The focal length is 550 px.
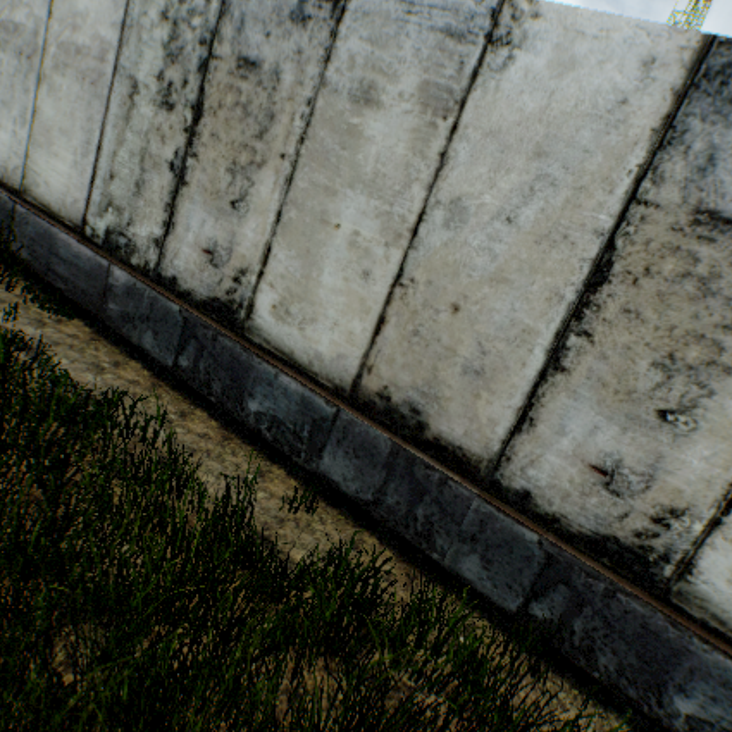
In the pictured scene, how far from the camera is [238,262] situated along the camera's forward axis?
15.8ft

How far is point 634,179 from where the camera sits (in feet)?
10.4

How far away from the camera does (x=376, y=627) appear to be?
2.95 m

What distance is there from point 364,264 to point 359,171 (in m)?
0.68

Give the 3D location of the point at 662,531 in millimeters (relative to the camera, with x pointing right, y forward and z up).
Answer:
(1773, 3260, -991)

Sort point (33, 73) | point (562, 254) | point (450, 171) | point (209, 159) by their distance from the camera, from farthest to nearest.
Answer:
point (33, 73) → point (209, 159) → point (450, 171) → point (562, 254)

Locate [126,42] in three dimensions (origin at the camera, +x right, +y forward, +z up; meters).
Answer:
(-2.26, 5.29, 3.06)

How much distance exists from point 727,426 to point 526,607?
172cm

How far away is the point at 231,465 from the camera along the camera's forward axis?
4.52 metres

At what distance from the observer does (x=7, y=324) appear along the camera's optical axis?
5.36m

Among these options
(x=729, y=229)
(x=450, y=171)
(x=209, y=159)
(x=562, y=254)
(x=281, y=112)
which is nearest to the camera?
(x=729, y=229)

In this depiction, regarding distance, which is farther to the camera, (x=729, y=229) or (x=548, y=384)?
(x=548, y=384)

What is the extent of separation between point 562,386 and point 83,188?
5.20 meters

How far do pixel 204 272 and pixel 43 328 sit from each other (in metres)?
1.89

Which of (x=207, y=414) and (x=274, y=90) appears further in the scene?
(x=207, y=414)

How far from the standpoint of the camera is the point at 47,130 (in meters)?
6.06

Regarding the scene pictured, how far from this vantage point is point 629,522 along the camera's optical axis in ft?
11.0

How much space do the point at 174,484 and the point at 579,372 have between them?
9.56 feet

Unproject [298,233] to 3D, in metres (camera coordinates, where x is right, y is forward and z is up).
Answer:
(-0.54, 4.45, 1.06)

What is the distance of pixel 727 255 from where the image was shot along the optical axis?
298cm

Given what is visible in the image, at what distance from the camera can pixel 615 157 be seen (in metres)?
3.22

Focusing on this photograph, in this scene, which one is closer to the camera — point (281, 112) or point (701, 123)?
point (701, 123)

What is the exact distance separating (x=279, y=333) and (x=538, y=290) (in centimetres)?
215
